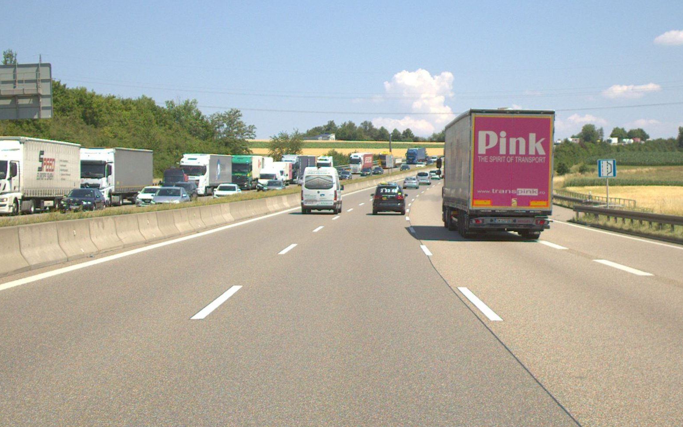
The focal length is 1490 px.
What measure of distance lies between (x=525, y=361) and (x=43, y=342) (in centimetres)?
474

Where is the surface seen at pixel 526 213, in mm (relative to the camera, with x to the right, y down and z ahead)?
(5495, -7, 44333)

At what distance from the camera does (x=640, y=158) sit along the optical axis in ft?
228

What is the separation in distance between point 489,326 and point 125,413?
7.58m

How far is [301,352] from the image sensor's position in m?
14.2

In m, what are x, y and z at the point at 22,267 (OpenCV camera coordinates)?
(-5.52, 0.94, 25.90)

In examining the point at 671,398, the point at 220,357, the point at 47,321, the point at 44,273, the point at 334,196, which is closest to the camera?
the point at 671,398

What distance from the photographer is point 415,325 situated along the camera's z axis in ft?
55.7

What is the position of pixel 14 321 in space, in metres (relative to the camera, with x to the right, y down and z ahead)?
(-3.73, 1.22, 17.05)

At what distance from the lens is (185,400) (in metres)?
10.9

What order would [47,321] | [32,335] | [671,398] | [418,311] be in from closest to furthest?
[671,398] < [32,335] < [47,321] < [418,311]

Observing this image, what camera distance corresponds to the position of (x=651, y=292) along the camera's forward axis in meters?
23.2

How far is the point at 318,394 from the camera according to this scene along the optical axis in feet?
36.7

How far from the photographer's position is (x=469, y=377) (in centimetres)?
1226

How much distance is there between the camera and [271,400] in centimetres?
1087

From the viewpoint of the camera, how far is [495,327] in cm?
1691

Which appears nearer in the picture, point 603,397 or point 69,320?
point 603,397

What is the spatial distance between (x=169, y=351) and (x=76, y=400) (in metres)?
3.25

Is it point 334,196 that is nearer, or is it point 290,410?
point 290,410

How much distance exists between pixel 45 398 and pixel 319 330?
586cm

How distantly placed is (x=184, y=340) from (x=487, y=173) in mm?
29364

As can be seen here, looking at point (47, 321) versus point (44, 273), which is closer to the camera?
point (47, 321)

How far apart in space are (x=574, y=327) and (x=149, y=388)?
22.6ft
